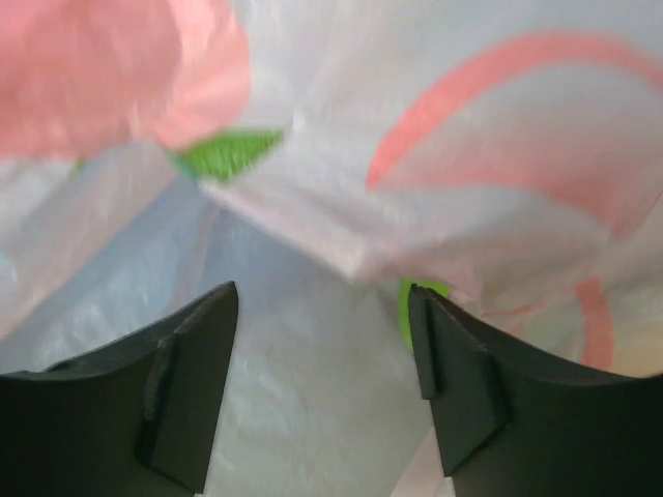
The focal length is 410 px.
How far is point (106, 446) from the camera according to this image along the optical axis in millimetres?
65

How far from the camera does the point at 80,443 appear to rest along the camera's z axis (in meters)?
0.059

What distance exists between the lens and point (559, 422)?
5.6 centimetres

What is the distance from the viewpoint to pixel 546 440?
0.198ft

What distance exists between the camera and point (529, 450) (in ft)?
0.215

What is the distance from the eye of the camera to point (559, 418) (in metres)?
0.056

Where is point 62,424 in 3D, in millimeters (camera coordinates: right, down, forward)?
(-37, 24, 55)

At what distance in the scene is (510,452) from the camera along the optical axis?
0.073 m

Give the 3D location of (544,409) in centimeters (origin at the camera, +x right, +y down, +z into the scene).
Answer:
(3.2, 2.4, 6.0)

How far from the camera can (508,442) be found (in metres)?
0.073

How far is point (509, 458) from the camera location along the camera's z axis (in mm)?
73
